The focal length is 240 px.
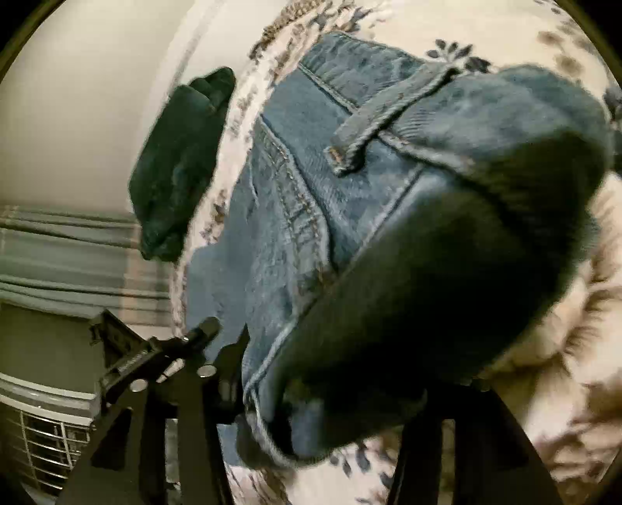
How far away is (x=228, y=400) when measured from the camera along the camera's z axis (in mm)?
67

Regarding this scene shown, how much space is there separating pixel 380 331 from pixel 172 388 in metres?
0.073

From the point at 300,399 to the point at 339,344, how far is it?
0.021 m

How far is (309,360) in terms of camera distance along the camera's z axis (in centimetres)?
6.4

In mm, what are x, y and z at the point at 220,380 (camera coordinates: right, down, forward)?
(-32, 42, 74)

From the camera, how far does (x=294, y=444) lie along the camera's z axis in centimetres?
6.0

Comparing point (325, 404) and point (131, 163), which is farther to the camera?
point (131, 163)

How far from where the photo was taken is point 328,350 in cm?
6.2

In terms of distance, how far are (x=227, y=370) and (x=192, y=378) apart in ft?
0.045

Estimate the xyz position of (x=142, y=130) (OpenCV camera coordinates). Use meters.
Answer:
(-1.322, -1.053, 1.317)

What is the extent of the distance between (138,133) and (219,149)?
1119 mm

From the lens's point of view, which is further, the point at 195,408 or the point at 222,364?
the point at 222,364

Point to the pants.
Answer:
(350, 217)

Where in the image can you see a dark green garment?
(182,163)

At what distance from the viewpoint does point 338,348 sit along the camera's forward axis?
62mm

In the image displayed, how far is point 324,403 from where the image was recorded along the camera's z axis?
6.0cm

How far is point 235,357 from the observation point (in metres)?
0.085

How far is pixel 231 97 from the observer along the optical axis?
40.74 inches

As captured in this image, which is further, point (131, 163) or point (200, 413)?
point (131, 163)
